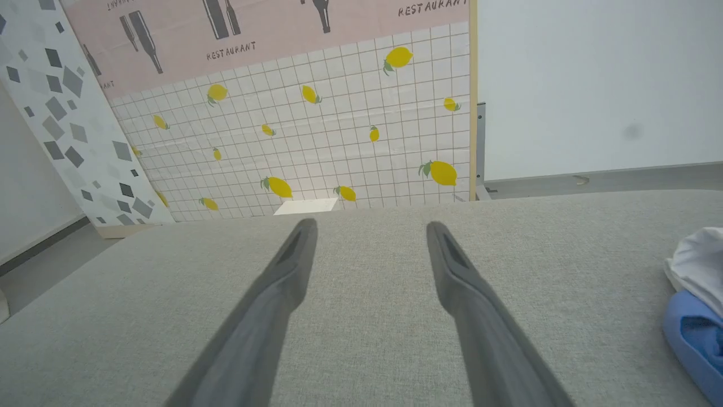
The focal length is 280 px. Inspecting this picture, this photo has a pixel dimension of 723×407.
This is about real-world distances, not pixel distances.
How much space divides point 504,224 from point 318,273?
8.98 inches

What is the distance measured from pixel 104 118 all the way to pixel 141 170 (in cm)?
23.3

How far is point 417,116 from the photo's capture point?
2.712ft

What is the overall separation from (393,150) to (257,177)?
20.48 inches

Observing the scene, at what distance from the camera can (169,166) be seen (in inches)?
43.27

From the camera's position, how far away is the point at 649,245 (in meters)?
0.260

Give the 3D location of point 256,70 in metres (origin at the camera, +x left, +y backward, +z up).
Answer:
(0.323, -0.854, 0.407)

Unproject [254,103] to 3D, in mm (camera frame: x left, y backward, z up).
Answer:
(349, -906, 325)

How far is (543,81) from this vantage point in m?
0.872

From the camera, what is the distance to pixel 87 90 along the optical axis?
3.266ft

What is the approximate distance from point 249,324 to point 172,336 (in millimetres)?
280

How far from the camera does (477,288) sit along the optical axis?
76 mm

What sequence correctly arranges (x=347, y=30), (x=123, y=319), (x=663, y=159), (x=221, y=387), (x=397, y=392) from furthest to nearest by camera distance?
(x=663, y=159), (x=347, y=30), (x=123, y=319), (x=397, y=392), (x=221, y=387)

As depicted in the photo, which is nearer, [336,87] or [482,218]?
[482,218]

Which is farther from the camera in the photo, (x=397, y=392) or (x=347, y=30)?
(x=347, y=30)

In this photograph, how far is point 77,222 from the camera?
1.632 m

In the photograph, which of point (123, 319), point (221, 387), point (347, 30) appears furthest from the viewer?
point (347, 30)

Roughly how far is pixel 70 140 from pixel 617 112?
2077 mm

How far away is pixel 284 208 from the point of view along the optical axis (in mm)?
1021

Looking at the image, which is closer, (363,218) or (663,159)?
(363,218)

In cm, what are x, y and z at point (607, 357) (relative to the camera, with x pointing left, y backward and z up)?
(-16.2, -17.6, -10.2)

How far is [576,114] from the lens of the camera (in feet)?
2.941

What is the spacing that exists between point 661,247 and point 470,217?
18.5 centimetres
